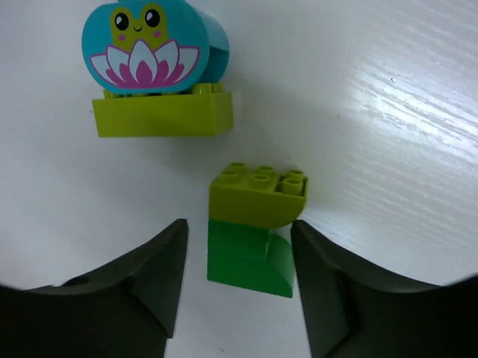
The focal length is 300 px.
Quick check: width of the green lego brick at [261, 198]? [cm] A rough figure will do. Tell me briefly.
roughly 4 cm
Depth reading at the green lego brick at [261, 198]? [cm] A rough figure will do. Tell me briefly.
It's 13 cm away.
